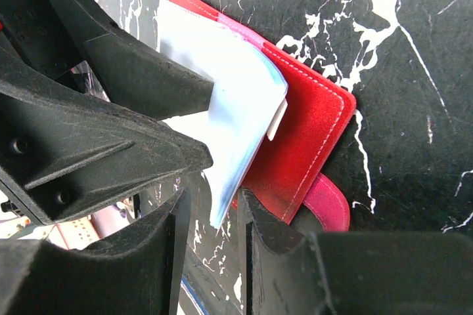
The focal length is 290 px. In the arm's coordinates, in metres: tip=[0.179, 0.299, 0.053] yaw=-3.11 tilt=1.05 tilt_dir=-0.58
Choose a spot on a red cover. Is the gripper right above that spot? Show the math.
Red cover: pixel (291, 157)
Where the gripper would land: (227, 189)
Error right in the image ~ 0.021 m
Error up in the image ~ 0.019 m
Image right, in the arm's axes = (cos(yaw), sin(yaw)) = (cos(-3.11), sin(-3.11)) = (-1.000, -0.032)
Image up, in the arm's axes = (-sin(yaw), cos(yaw)) = (0.032, -1.000)
Move = error right * image right + error up * image up = 0.021 * (-1.000, -0.032) + 0.019 * (0.032, -1.000) = (-0.020, -0.020) m
Goal = tip + move = (0.179, 0.299) + (-0.020, -0.020) = (0.159, 0.279) m
Distance to move = sqrt((-0.020)**2 + (-0.020)**2) = 0.028 m
Lined up (within 0.02 m)? 0.028 >= 0.02, so no
